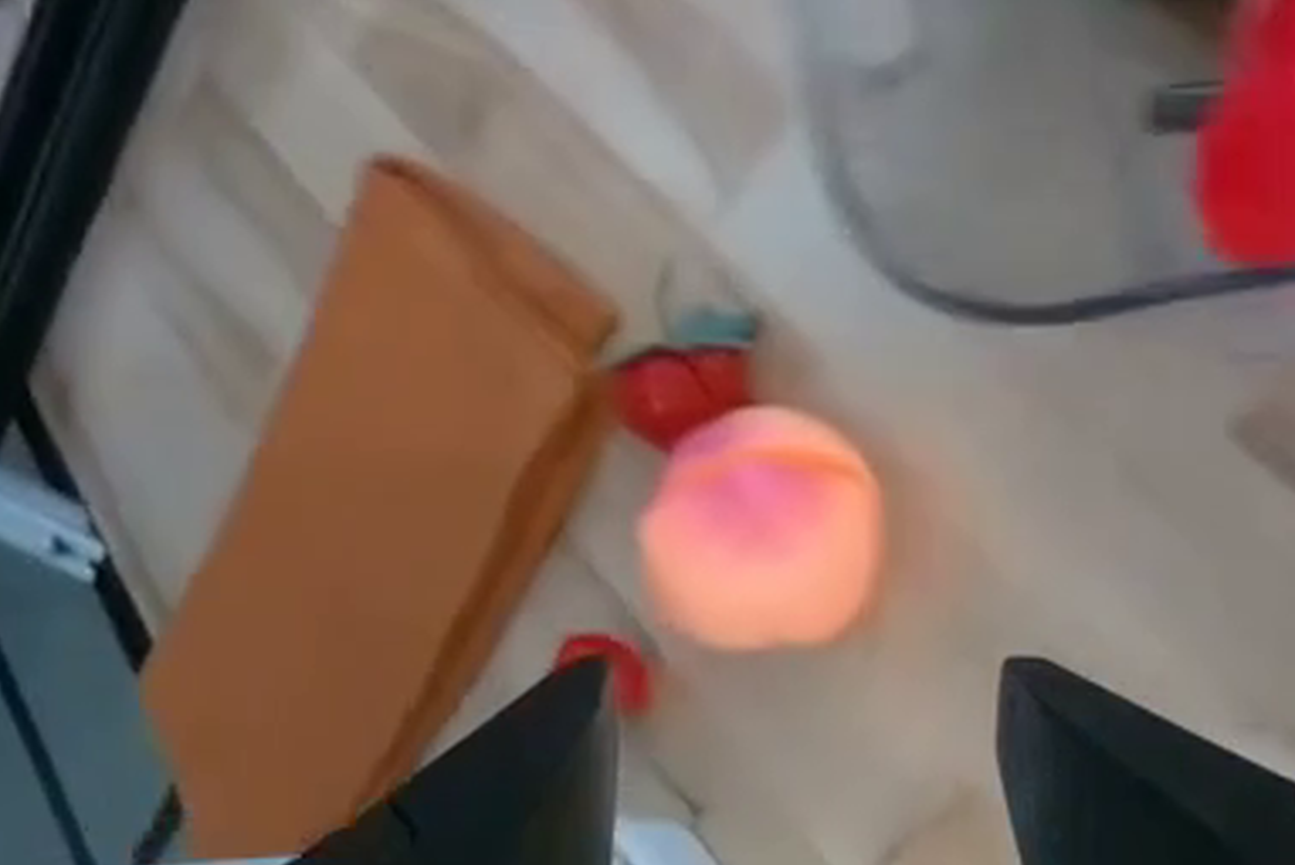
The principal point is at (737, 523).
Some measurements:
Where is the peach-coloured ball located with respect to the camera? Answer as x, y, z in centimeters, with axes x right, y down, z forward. (0.6, 0.3, 22.6)
